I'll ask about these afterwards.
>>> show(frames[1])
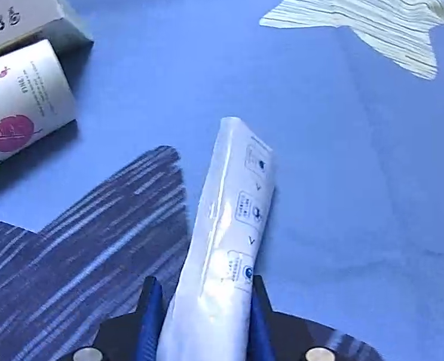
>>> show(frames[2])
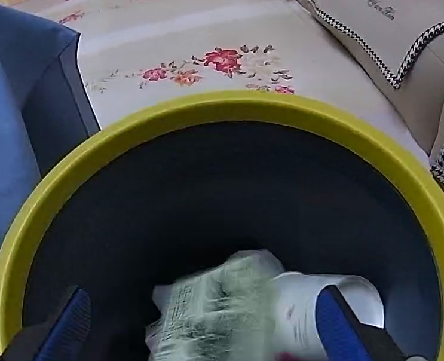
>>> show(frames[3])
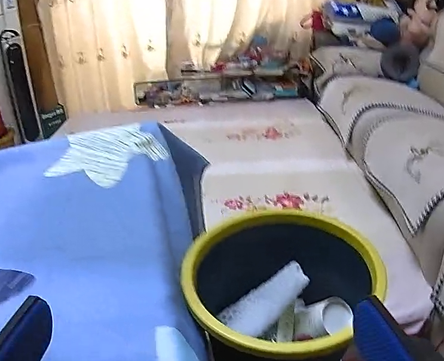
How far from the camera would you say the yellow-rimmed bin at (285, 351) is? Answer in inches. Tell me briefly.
It's roughly 11.4 in from the lens.

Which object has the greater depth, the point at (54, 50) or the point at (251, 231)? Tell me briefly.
The point at (54, 50), it's more distant.

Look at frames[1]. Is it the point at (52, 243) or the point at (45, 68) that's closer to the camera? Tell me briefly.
the point at (52, 243)

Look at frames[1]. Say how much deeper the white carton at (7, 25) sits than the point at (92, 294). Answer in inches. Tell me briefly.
1.5 in more distance.

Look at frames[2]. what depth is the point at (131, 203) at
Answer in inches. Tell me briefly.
I'd say 8.9 in.

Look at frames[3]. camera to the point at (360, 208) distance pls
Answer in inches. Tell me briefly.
The camera is 50.5 in from the point at (360, 208).

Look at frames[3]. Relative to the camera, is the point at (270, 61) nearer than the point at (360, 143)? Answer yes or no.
No.

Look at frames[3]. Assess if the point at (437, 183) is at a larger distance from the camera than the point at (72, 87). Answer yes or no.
No.

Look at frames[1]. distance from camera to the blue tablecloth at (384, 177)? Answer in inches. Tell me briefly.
Depth: 6.2 in.

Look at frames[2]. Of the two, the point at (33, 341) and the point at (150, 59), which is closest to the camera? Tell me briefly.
The point at (33, 341) sits closer.

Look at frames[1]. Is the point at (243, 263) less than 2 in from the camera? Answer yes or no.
No.

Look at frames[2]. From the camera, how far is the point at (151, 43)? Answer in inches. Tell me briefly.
That's 45.9 in.

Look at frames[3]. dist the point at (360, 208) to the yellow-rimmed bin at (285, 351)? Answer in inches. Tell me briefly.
roughly 42.9 in

